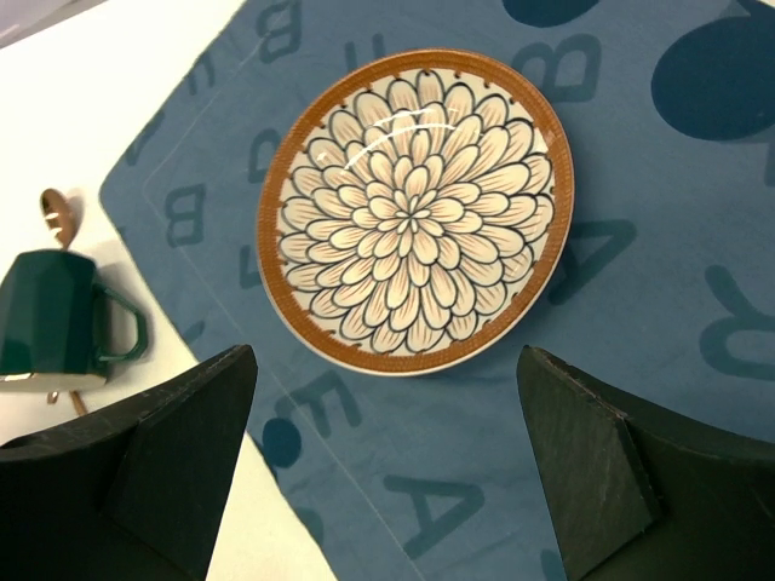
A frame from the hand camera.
> I need to line up with the flower-patterned plate located at [415, 208]. How far sideways? No need to be exact. Tell me briefly.
It comes to 2 centimetres to the right.
> Camera view: the mug located at [55, 320] left or right of the gripper? Tell me briefly.
Left, as far as I can tell.
> What distance is the flower-patterned plate located at [415, 208] from the camera at? No need to be exact. Tell me briefly.
31 centimetres or so.
> Along the gripper's forward direction, how far do the fingertips have left to the mug located at [55, 320]? No need to be exact. Tell me briefly.
Something like 14 centimetres.
